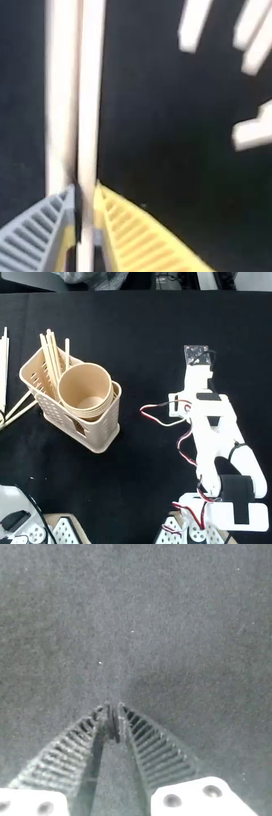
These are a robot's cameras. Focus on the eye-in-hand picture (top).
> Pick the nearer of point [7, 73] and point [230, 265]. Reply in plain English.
Point [7, 73] is the nearer one.
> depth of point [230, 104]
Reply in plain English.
It's about 0.11 m away.
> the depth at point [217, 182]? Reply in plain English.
0.12 m from the camera.
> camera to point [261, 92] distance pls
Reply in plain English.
0.11 m or so.
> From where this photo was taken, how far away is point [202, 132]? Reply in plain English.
It's about 0.12 m away.
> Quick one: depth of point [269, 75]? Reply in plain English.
Maybe 0.11 m.
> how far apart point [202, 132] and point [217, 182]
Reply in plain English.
About 0.02 m.
